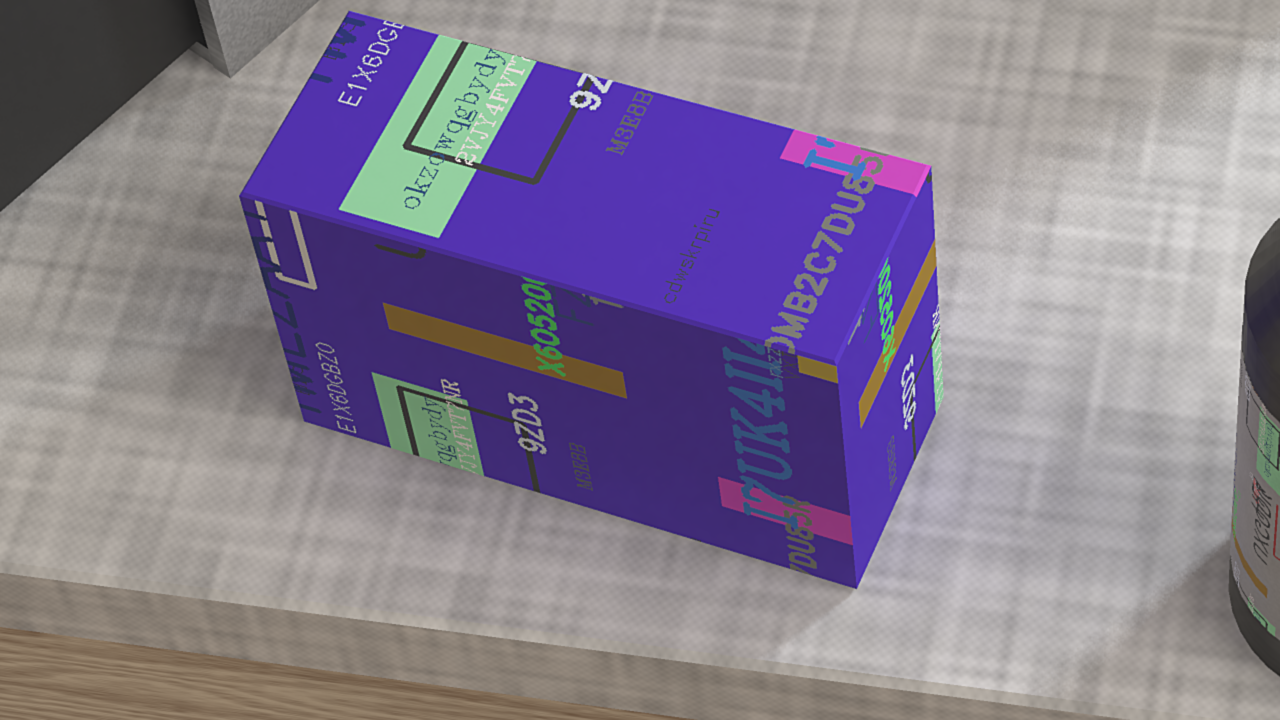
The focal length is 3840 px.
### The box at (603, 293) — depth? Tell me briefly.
It's roughly 83.2 cm from the lens.

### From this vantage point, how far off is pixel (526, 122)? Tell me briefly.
About 86.2 cm from the camera.

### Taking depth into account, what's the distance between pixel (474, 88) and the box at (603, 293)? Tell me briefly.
roughly 6.7 cm

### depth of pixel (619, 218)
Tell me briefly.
84.4 cm or so.

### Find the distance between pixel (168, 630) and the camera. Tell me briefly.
Close to 92.2 cm.

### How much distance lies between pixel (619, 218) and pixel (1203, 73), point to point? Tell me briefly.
~19.7 cm

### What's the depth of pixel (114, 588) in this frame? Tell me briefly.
It's about 91.1 cm away.

